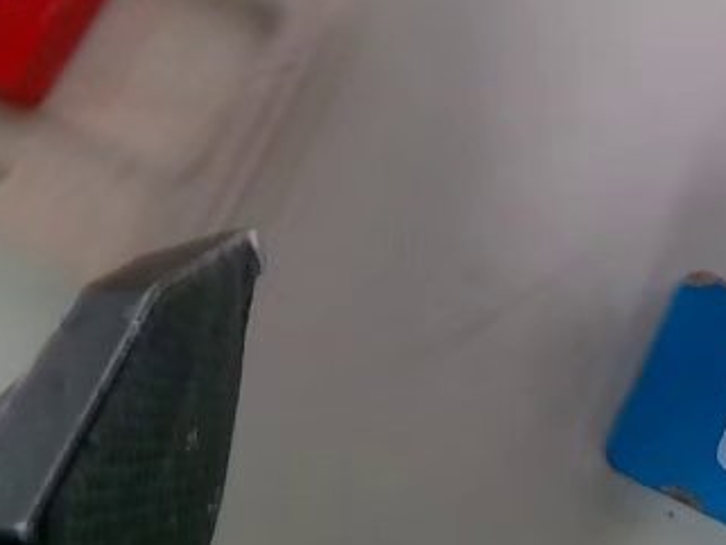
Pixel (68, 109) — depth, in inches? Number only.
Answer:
5.5
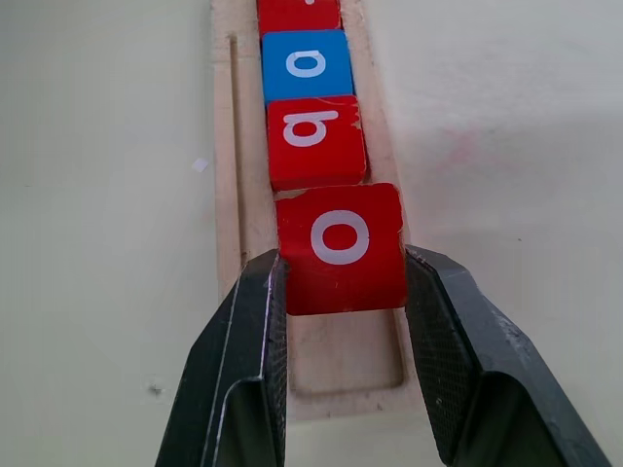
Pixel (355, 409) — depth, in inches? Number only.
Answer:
3.9
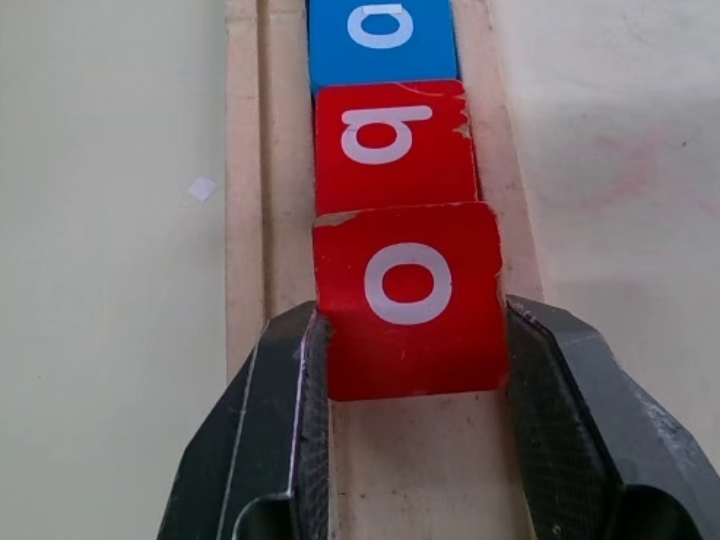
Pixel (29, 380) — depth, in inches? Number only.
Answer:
4.2
